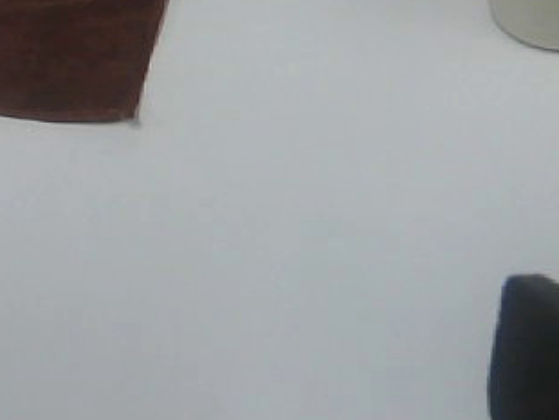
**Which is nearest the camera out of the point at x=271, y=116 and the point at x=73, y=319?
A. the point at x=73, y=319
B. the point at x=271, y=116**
A. the point at x=73, y=319

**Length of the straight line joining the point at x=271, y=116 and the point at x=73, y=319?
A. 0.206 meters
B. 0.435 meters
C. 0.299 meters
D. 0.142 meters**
D. 0.142 meters

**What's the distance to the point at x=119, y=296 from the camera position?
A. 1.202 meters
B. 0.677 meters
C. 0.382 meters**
C. 0.382 meters

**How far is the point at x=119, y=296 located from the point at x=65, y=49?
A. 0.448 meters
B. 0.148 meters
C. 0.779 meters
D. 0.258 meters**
B. 0.148 meters

